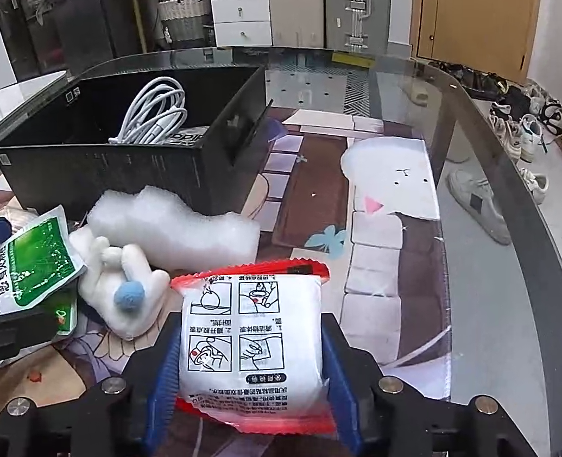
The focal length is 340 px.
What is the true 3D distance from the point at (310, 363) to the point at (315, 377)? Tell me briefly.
Roughly 0.005m.
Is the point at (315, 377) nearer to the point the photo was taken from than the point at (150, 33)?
Yes.
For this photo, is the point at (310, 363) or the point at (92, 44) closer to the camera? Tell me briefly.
The point at (310, 363), I think.
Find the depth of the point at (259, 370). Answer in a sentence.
The camera is 0.098m from the point at (259, 370).
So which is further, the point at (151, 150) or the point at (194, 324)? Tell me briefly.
The point at (151, 150), I'd say.
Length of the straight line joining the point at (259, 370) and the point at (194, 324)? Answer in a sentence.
It comes to 0.028m.
